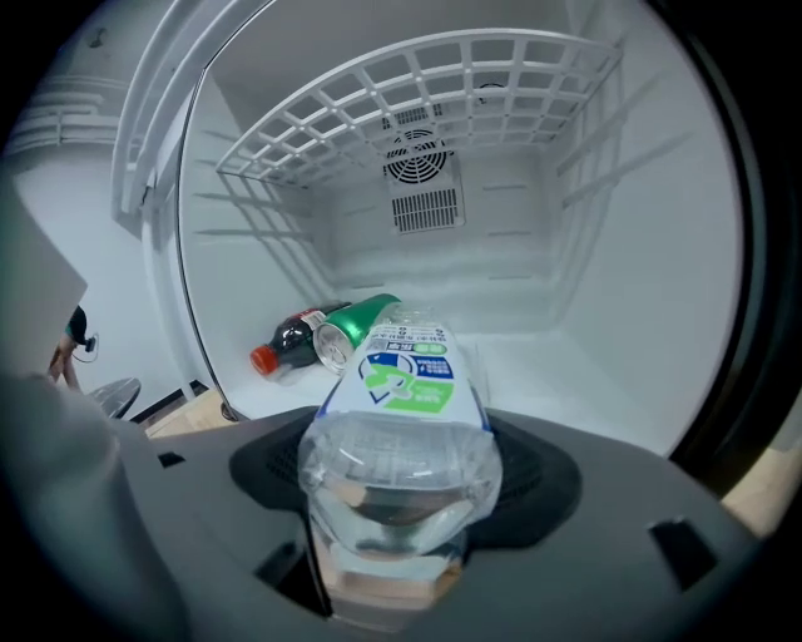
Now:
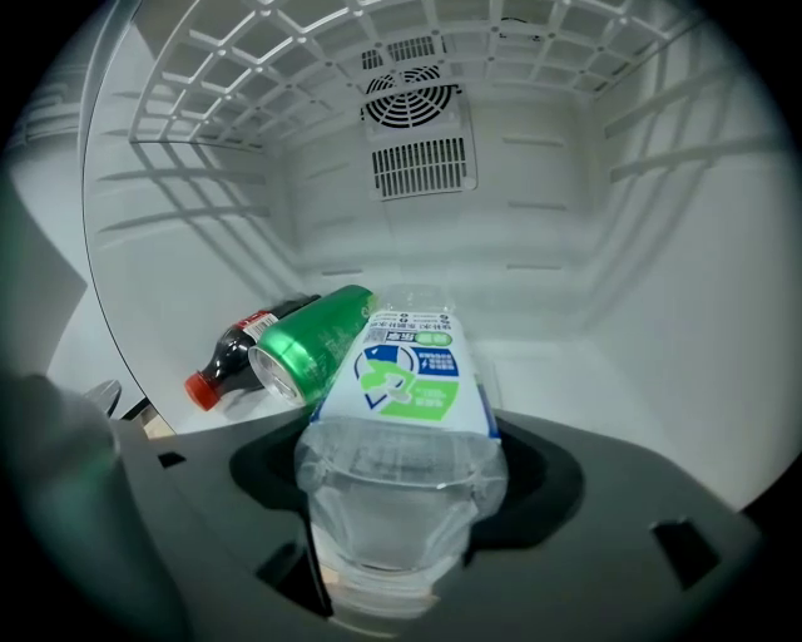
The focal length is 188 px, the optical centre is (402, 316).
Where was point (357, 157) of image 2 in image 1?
[382, 202]
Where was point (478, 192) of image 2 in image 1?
[466, 227]
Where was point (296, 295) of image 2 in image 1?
[332, 301]
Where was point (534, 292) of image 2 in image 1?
[512, 296]
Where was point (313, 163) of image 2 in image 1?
[349, 205]
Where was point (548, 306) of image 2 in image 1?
[524, 306]
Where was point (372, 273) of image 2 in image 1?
[392, 286]
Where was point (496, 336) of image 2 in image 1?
[486, 331]
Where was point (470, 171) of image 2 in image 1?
[460, 212]
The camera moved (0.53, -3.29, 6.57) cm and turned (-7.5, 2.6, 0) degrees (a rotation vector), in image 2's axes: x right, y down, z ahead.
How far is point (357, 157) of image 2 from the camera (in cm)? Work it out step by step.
Match in image 1: (382, 202)
Lens distortion: too large to triangulate
Depth by eye ≈ 15.0 cm
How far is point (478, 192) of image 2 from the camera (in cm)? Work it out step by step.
Match in image 1: (466, 227)
Lens distortion: too large to triangulate
Depth by eye ≈ 14.1 cm
